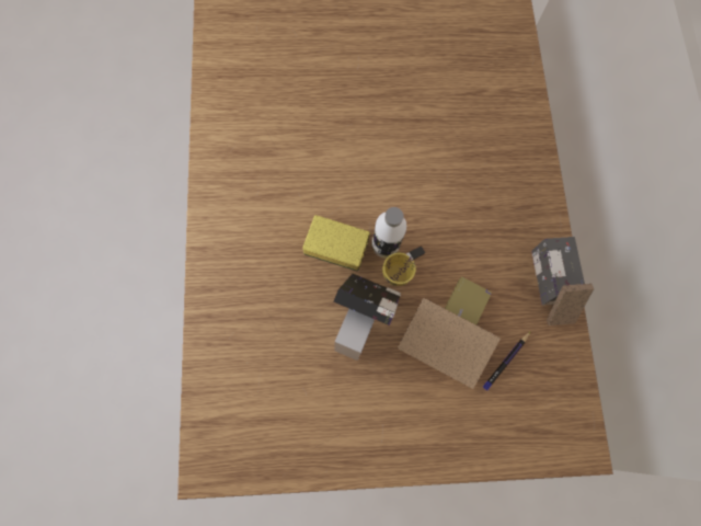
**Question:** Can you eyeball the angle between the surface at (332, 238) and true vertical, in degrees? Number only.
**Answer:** 90

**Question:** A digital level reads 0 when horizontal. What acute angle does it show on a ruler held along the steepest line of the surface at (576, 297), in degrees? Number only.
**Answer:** 67

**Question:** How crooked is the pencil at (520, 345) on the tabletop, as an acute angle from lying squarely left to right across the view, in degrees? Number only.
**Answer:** 48

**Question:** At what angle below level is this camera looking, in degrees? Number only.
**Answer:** 73

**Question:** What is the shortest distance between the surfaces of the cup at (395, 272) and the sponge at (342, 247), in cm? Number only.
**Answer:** 4

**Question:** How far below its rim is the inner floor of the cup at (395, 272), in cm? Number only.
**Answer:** 4

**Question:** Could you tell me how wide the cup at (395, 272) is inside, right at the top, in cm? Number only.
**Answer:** 5

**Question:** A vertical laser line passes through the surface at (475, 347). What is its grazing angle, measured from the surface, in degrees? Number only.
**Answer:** 70

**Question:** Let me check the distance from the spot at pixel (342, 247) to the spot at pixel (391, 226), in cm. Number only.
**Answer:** 13

